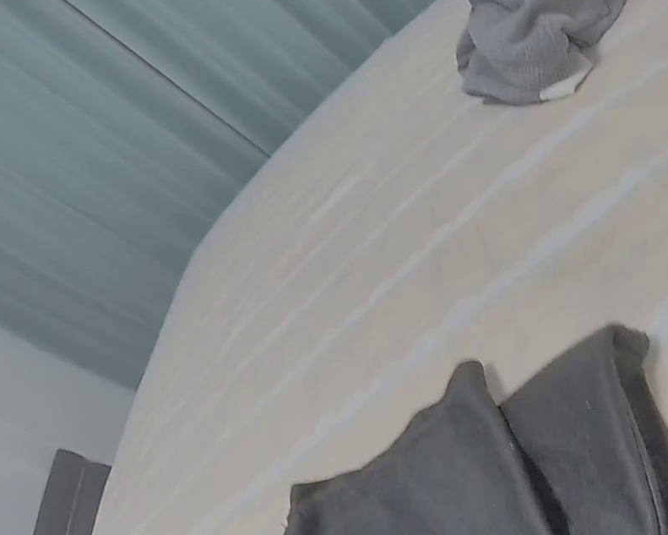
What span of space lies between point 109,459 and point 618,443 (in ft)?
8.63

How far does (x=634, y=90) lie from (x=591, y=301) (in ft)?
0.49

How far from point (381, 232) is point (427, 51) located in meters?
0.45

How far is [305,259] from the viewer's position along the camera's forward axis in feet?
1.55

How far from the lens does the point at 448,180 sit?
32.0cm

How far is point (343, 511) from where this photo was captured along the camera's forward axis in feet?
0.62

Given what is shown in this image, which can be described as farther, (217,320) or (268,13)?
(268,13)

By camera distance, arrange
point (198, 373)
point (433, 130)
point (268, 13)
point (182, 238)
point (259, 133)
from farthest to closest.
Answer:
point (182, 238), point (259, 133), point (268, 13), point (198, 373), point (433, 130)

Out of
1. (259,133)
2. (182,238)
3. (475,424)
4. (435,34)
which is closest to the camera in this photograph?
(475,424)

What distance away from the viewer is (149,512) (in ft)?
1.69

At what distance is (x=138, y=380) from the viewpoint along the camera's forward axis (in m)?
2.45

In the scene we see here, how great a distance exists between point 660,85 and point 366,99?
601 mm

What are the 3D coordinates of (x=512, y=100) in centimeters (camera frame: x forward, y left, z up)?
(30.0, -11.8, 12.6)

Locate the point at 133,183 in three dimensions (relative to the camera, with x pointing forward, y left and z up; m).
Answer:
(1.766, 0.777, 0.333)

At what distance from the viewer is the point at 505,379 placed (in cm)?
16.7

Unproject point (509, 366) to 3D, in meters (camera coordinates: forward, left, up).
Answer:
(0.170, -0.072, -0.040)

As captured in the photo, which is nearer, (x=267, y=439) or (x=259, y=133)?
(x=267, y=439)

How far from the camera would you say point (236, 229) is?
3.356ft

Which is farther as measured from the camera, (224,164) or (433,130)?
(224,164)

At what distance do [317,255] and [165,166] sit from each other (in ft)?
4.76

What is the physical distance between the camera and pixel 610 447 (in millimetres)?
98

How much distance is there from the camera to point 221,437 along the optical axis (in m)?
0.41

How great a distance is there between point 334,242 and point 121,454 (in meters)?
0.77
